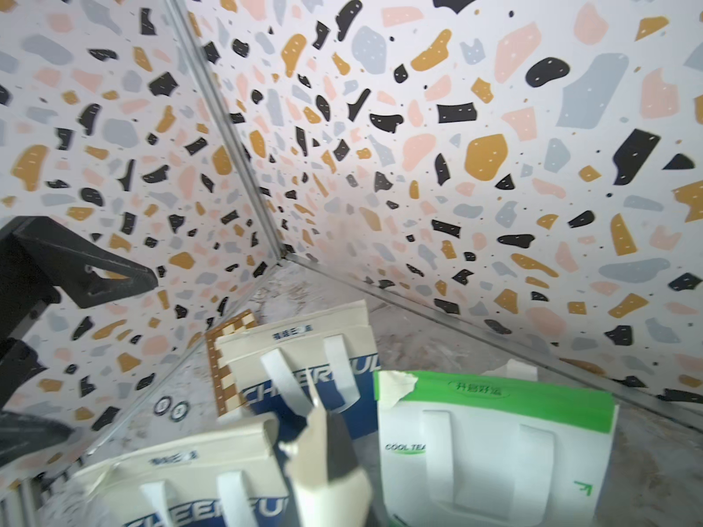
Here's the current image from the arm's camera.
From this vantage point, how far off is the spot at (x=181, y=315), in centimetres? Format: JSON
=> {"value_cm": 73.5}
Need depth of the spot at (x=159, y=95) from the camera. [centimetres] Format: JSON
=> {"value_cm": 57.8}
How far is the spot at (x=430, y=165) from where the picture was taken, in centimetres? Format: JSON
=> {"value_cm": 48.0}
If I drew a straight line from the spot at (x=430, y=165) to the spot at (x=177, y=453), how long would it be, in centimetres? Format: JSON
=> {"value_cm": 48.0}
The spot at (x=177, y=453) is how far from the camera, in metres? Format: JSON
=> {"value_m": 0.280}
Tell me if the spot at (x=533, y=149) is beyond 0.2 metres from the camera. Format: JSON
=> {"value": true}
